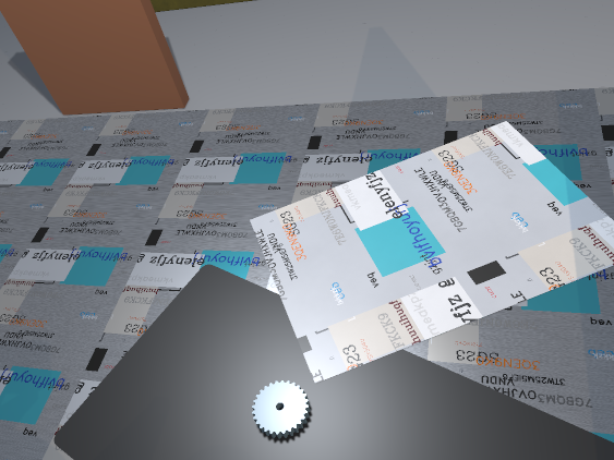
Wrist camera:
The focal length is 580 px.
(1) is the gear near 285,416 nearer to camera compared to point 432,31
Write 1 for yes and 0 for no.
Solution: 1
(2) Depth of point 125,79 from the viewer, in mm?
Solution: It's 2236 mm away.
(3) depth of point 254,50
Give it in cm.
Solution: I'd say 249.4 cm.
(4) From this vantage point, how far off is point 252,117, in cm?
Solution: Point 252,117 sits about 74.0 cm away.
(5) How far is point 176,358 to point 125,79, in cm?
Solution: Looks like 195.6 cm.
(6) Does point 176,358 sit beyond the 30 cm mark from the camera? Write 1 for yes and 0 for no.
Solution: 1
